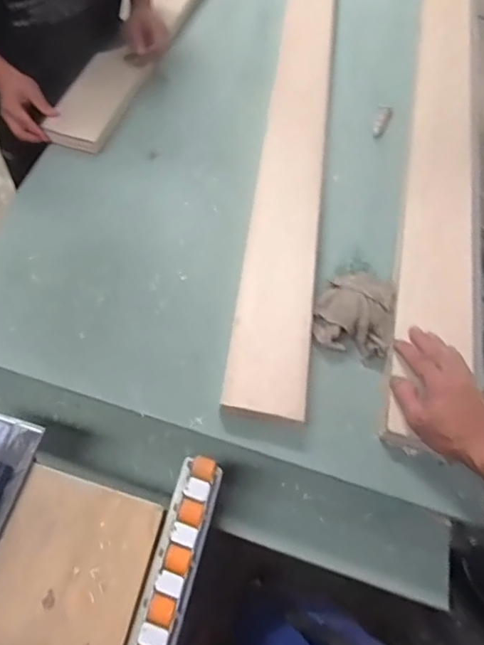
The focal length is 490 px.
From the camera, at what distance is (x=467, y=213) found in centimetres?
86.6

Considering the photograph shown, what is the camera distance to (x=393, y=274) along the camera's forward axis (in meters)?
0.822

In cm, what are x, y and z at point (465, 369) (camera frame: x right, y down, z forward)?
(28.7, 5.7, 69.0)

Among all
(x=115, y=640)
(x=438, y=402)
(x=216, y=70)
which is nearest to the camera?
(x=115, y=640)

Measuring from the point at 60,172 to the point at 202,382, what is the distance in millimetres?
460

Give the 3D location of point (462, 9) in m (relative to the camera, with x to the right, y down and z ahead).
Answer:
(0.509, -0.732, 1.142)

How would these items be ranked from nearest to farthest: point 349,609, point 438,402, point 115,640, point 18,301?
point 115,640 → point 438,402 → point 18,301 → point 349,609

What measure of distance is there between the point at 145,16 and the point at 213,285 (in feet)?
1.986

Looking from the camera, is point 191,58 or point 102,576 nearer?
point 102,576

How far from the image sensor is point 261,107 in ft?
3.237

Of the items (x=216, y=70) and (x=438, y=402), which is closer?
(x=438, y=402)

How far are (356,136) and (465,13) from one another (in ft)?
1.587

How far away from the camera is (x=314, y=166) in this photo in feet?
2.824

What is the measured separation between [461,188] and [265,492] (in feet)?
2.002

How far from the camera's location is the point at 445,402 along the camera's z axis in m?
0.642

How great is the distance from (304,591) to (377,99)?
1193 mm

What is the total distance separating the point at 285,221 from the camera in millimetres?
808

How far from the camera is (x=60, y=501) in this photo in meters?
0.589

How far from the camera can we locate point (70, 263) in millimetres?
752

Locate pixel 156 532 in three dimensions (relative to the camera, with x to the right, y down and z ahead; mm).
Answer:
(-101, 239, 586)

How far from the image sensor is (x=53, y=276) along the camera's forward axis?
74.2 centimetres

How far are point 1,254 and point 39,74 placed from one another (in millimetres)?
460

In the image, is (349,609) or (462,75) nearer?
(462,75)
